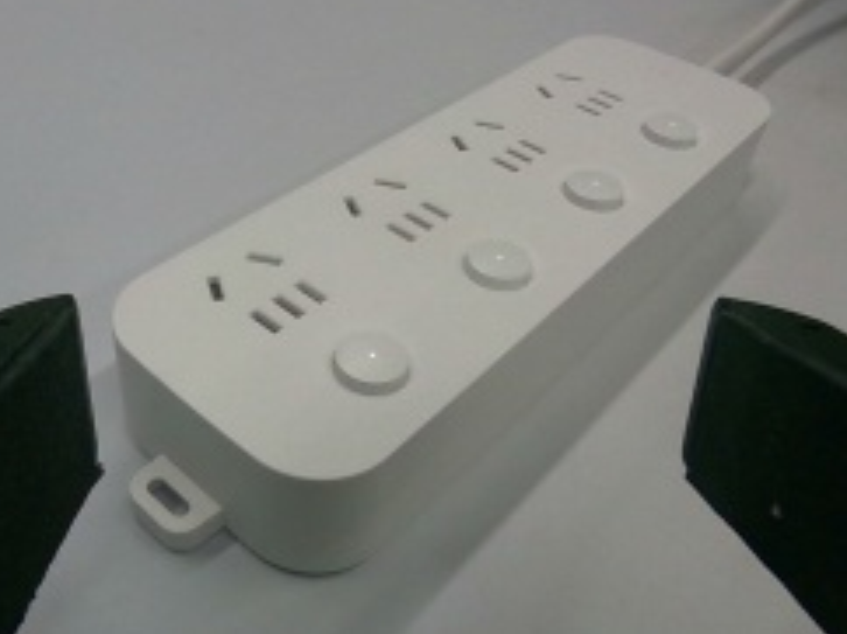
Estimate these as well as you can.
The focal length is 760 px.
If a tracker's offset is estimated x minus true x (rightward positive), and it put the estimate on the round button @ (x=369, y=362) when the truth was the round white push-button @ (x=596, y=190), is the offset positive or negative?
=> Negative.
If you edit the photo so the round white push-button @ (x=596, y=190) and the round button @ (x=369, y=362) trade places, would the round button @ (x=369, y=362) then be on the left or right of the round white push-button @ (x=596, y=190)?
=> Right.
Working up from the photo's lower edge, would the round white push-button @ (x=596, y=190) be met later than the round button @ (x=369, y=362)?
=> Yes.
